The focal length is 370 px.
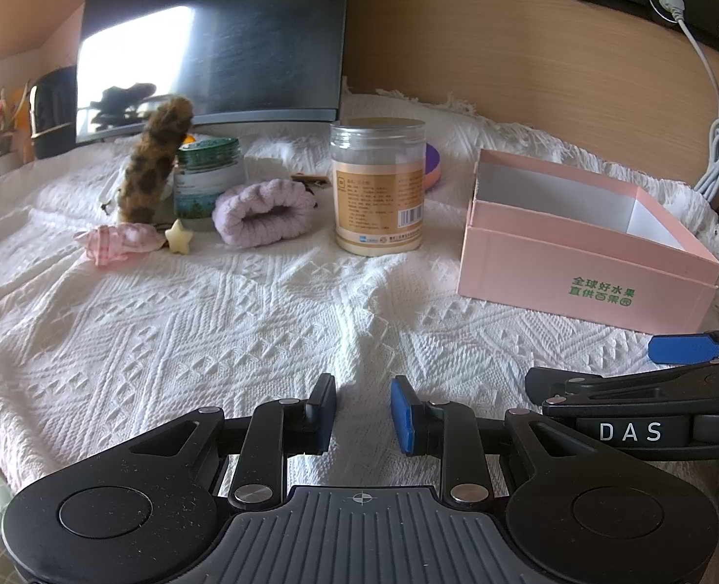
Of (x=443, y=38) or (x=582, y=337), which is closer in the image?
(x=582, y=337)

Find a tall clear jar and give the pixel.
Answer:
(378, 186)

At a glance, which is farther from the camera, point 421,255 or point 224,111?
point 224,111

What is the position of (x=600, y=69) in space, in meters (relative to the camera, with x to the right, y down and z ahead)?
(0.306, -0.287, 0.327)

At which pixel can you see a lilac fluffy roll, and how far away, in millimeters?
[261, 213], 305 millimeters

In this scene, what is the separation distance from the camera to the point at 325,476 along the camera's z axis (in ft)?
0.429

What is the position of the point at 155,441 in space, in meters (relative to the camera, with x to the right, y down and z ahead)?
(-0.050, 0.036, 0.074)

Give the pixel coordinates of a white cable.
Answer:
(717, 138)

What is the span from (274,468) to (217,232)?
298 millimetres

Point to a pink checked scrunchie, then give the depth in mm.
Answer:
(119, 240), 276 mm

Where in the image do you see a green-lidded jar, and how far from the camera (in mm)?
(208, 176), 308 mm

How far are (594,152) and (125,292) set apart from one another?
1.782 ft

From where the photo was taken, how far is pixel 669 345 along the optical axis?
0.540 feet

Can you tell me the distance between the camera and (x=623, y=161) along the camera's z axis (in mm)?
371

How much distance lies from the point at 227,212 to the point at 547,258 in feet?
0.793

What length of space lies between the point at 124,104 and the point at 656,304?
0.839 meters

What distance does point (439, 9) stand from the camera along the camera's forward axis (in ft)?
1.260

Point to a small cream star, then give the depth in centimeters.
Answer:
(179, 236), 28.6 centimeters

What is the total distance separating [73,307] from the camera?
0.698 ft

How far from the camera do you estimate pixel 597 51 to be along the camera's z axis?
31.5cm

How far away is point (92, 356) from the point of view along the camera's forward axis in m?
0.176

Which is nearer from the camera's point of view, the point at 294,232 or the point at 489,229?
the point at 489,229

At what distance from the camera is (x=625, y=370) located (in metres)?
0.175
